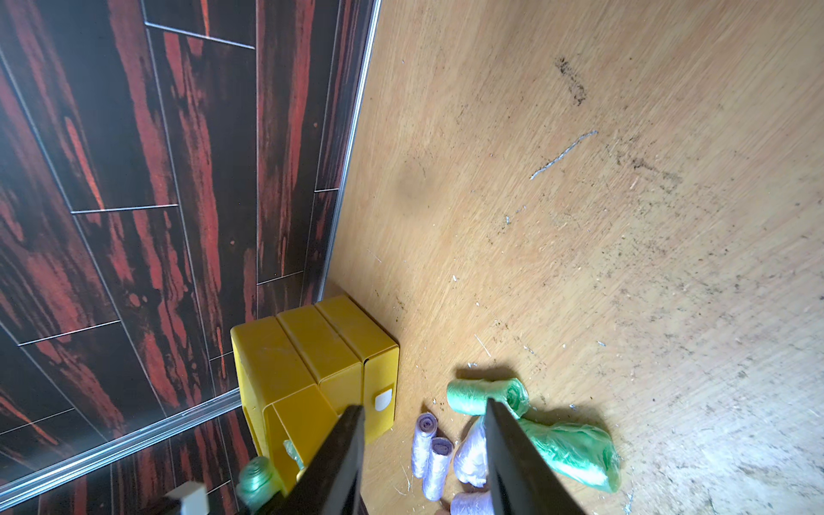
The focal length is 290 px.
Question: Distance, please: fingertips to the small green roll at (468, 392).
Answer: Around 29.3 centimeters, I'd say.

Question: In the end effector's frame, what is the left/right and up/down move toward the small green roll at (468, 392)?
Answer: Move 6.1 centimeters right and 21.6 centimeters down.

